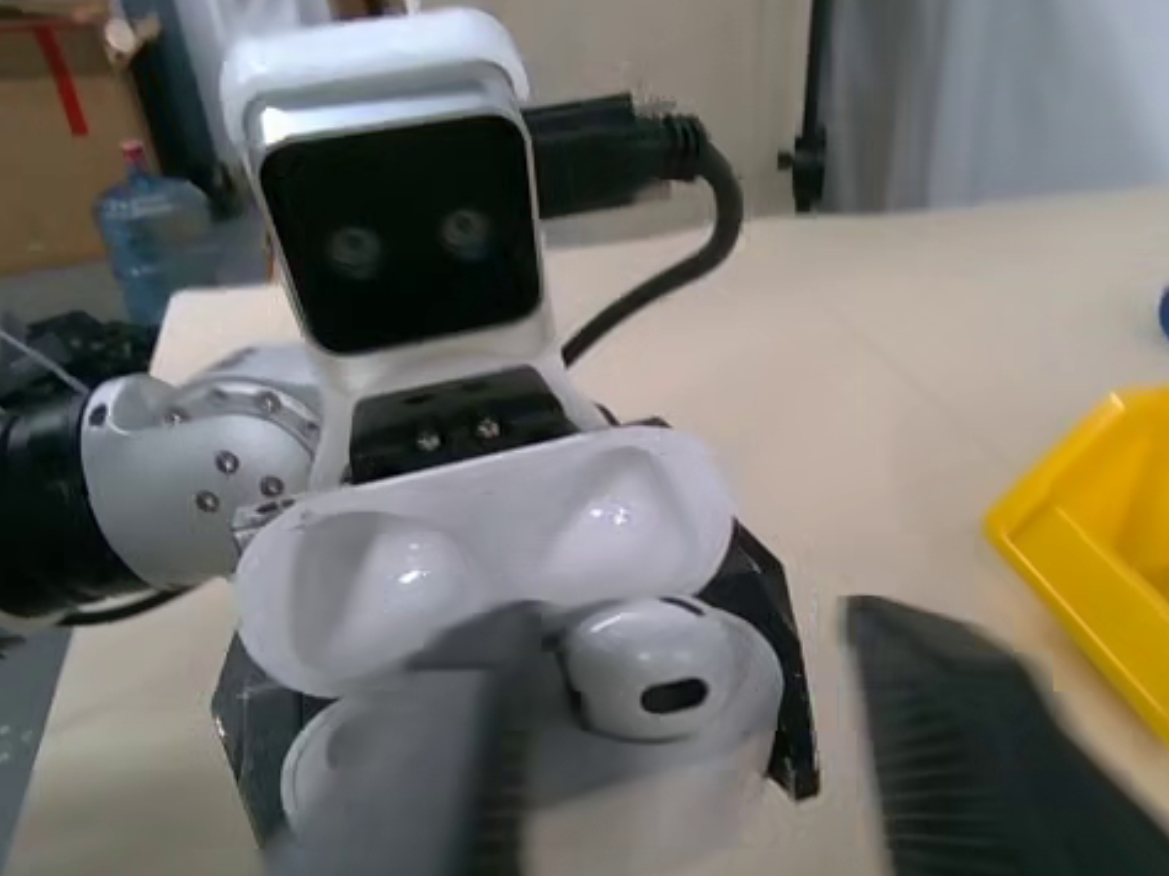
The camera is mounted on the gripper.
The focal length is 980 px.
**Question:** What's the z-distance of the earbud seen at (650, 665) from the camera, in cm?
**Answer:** Close to 11.2 centimeters.

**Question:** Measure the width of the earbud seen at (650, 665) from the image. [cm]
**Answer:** Maybe 2.0 centimeters.

